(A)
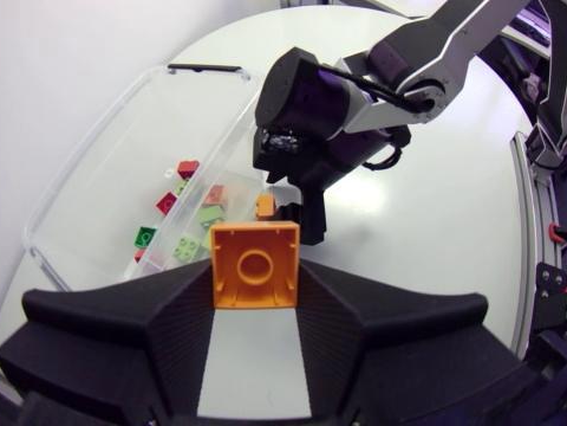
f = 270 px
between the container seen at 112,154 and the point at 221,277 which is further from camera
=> The container seen at 112,154.
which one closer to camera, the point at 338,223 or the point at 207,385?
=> The point at 207,385.
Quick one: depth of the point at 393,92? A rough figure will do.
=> 18 centimetres.
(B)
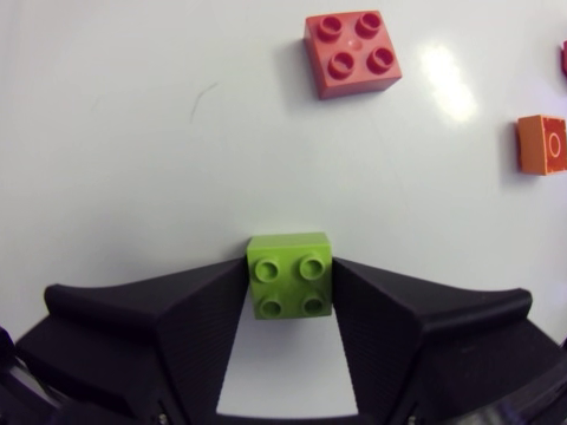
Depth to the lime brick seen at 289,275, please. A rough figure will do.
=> 10 centimetres.
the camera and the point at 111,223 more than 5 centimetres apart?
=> Yes.
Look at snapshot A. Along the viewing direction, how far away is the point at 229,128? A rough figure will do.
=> 21 centimetres.
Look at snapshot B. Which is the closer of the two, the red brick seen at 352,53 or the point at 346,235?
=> The red brick seen at 352,53.
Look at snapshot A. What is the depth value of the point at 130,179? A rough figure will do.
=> 32 centimetres.
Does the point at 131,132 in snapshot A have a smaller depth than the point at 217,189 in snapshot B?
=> No.
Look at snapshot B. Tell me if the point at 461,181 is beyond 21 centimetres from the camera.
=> No.
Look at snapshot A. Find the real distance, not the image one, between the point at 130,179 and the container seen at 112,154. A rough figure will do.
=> 5 centimetres.
